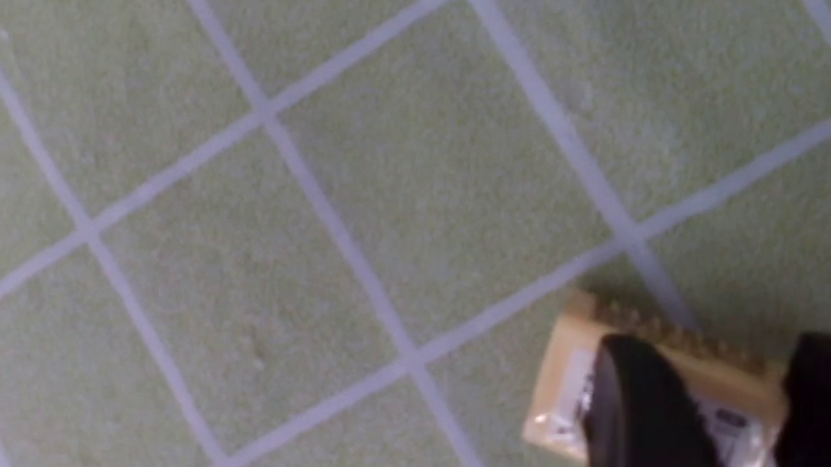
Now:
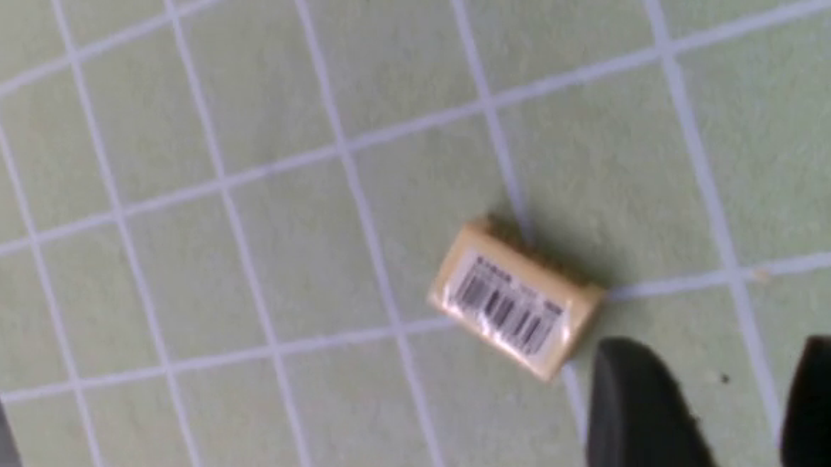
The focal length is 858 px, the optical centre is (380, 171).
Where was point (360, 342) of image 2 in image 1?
out of view
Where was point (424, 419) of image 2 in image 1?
out of view
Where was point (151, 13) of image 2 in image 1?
out of view
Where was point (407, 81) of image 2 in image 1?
out of view
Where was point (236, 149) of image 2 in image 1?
out of view
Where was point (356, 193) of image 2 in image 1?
out of view
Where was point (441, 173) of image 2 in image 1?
[56, 334]
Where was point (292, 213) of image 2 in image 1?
out of view
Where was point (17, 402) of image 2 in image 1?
out of view
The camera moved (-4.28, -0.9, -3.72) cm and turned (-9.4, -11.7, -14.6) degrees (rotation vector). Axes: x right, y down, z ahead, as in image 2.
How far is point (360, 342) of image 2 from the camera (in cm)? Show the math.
Same point in image 1: out of view, so can't triangulate
Depth: about 22.4 cm
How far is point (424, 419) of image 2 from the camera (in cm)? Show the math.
Same point in image 1: out of view, so can't triangulate
Depth: about 21.9 cm
